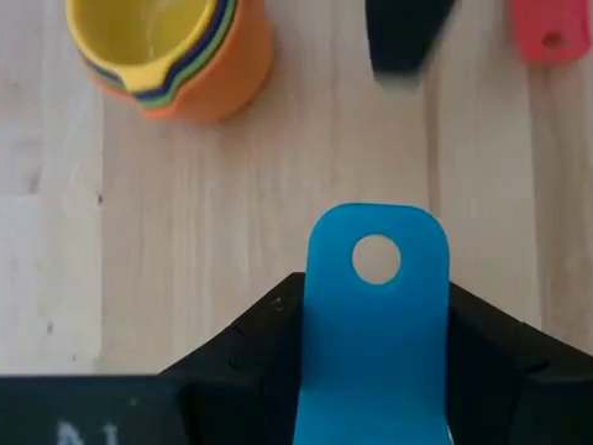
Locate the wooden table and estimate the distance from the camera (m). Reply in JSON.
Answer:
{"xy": [40, 247], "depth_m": 0.253}

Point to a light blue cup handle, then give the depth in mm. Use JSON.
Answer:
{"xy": [376, 308], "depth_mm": 84}

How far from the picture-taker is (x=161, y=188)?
231 millimetres

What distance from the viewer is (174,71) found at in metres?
0.164

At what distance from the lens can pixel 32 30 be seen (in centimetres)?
26.8

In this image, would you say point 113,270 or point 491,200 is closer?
point 491,200

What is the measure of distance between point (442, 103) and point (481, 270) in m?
0.081

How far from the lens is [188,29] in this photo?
20.3 cm

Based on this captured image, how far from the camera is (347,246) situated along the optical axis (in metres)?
0.084

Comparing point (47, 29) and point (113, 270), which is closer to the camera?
point (113, 270)

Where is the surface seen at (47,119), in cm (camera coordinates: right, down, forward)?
(-15.4, -6.4, 25.9)

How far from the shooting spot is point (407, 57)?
0.309ft

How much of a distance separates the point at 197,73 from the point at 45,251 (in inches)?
6.29

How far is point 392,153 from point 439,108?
0.031m

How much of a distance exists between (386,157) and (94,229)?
0.172 meters

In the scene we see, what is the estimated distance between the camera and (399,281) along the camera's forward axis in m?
0.083

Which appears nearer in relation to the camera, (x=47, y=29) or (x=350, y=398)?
(x=350, y=398)

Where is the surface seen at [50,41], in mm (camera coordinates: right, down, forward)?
(-155, -114, 263)

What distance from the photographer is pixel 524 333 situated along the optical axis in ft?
0.220

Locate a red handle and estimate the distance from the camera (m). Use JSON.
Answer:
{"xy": [551, 30], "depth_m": 0.165}
